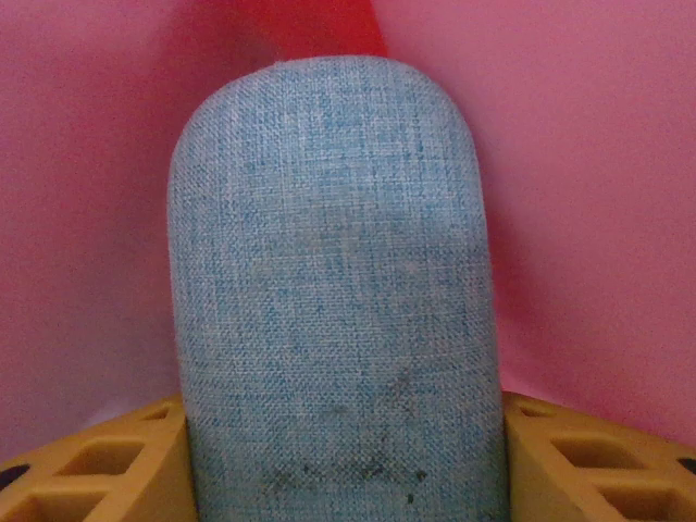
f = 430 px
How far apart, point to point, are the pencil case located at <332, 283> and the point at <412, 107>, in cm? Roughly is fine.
3 centimeters
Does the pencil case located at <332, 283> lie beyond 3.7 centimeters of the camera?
yes
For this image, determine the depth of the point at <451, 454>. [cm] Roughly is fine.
7 centimeters
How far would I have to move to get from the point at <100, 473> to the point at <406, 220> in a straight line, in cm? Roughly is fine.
6 centimeters
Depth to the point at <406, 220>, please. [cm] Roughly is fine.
7 centimeters
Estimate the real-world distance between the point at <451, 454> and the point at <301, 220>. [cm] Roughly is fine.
4 centimeters
